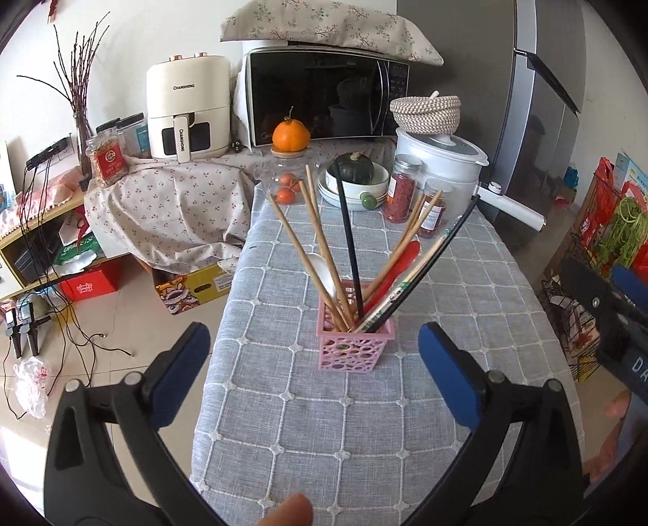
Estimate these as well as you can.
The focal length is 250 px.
Comparing the grey checked tablecloth at (466,308) and the pink perforated holder at (354,346), the more distant object is the grey checked tablecloth.
Out of the red spoon at (399,263) and the point at (152,429), closest to the camera is the point at (152,429).
From the lens, the point at (448,325) is about 33.4 cm away.
